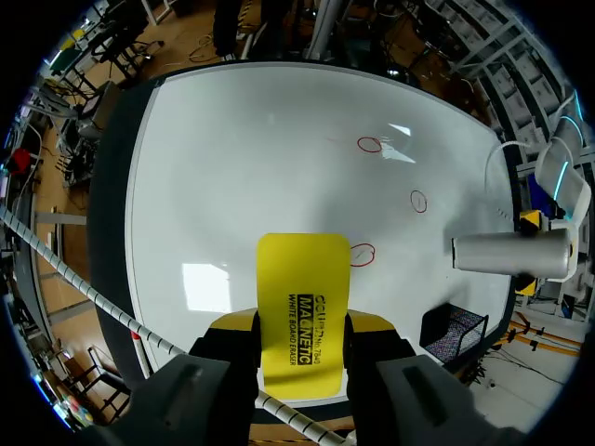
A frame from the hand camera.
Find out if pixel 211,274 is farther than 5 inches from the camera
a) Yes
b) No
a) Yes
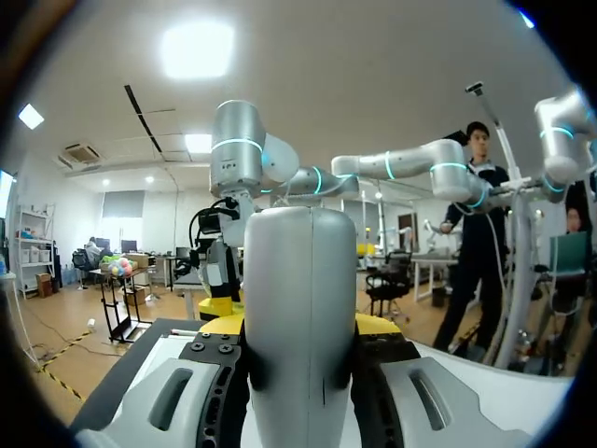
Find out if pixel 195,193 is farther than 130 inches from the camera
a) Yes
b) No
a) Yes
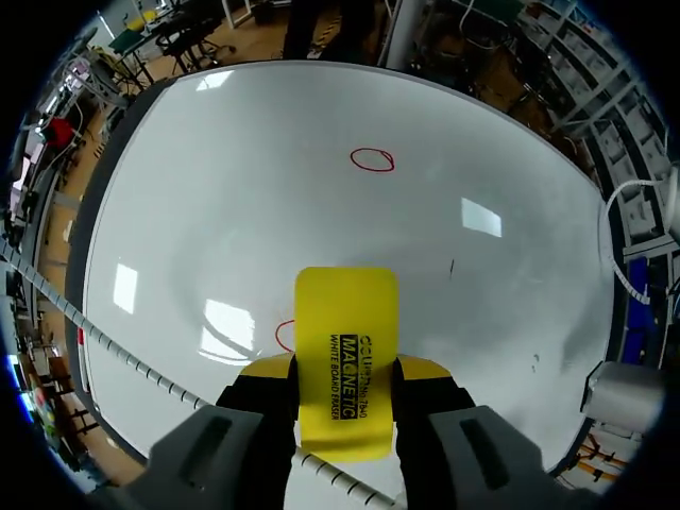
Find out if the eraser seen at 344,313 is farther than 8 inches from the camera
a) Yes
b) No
b) No
